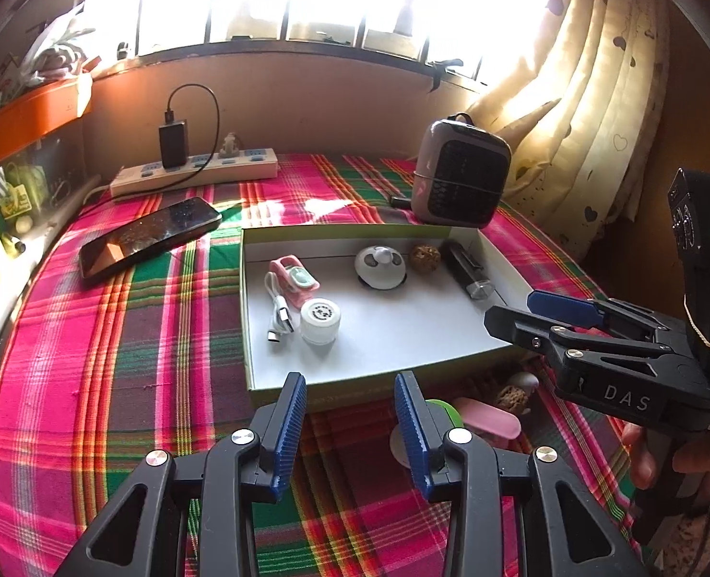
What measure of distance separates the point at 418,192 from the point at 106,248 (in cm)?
35.2

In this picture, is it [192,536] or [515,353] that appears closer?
[192,536]

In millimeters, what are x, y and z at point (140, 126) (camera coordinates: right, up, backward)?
(-389, 306, -376)

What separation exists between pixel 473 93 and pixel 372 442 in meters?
0.685

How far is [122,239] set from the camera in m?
0.230

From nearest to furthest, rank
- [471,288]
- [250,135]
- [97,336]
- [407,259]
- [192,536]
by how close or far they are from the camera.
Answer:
[192,536] → [97,336] → [471,288] → [407,259] → [250,135]

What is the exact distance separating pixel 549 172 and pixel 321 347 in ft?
2.571

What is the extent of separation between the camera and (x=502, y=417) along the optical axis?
0.152m

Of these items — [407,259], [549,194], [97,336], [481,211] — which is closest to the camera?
[97,336]

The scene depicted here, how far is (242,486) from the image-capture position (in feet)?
0.190

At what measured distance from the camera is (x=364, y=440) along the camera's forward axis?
0.154m

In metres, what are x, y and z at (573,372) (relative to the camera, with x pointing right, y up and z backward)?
(0.084, -0.030, -0.087)

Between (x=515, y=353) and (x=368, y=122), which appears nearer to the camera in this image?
(x=515, y=353)

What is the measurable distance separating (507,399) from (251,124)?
1.825 ft

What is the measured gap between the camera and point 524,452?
15.6 centimetres

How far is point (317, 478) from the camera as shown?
132mm

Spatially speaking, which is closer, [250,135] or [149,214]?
[149,214]

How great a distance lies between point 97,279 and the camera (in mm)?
193

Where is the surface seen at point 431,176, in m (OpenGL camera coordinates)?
(0.088, 0.129, -0.314)

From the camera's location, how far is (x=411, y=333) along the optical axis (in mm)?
219

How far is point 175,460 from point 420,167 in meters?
0.345

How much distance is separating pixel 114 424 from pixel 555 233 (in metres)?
1.083

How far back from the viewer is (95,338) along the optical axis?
0.521ft
